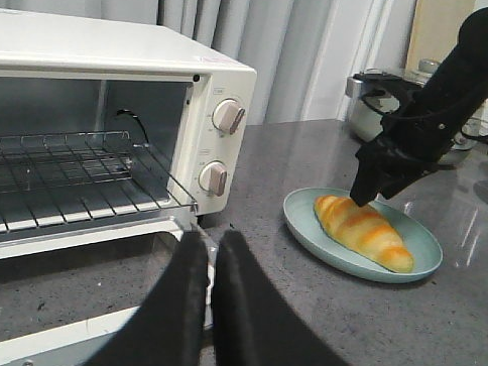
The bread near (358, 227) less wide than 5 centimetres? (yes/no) no
